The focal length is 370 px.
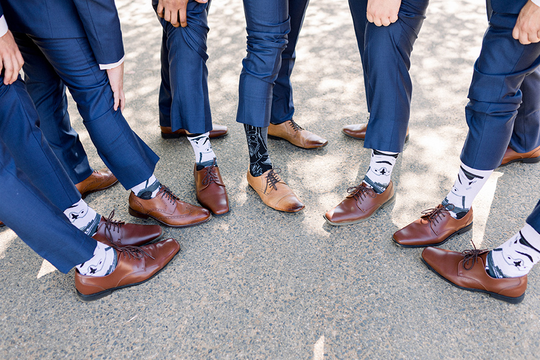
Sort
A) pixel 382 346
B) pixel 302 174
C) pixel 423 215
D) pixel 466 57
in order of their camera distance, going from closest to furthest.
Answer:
pixel 382 346 < pixel 423 215 < pixel 302 174 < pixel 466 57

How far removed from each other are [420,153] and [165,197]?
150 cm

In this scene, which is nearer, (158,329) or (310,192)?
(158,329)

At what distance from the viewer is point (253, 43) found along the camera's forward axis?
1.66 m

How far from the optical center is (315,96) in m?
2.72

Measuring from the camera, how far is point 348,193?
1.98m

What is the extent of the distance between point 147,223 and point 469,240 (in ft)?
5.19

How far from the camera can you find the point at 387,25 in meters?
1.51

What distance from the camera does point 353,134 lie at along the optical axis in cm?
232

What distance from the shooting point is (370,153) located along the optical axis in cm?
225

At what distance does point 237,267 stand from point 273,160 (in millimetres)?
799

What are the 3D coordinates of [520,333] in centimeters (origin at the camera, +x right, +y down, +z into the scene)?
(93, 57, 136)

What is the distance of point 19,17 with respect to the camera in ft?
4.21

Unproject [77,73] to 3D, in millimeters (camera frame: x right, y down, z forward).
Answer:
(-741, -412, 1419)

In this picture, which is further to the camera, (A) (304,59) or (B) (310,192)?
(A) (304,59)

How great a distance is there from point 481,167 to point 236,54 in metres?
2.40

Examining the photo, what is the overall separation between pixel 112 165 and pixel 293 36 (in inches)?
45.5

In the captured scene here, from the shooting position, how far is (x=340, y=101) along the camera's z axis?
8.71ft

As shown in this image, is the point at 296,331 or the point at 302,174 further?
the point at 302,174

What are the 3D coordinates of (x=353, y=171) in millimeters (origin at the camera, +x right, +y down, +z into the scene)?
(481, -52, 2122)

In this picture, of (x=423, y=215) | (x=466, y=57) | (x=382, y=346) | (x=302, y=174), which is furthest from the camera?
(x=466, y=57)

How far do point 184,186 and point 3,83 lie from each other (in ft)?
3.31

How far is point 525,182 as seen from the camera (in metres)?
1.97
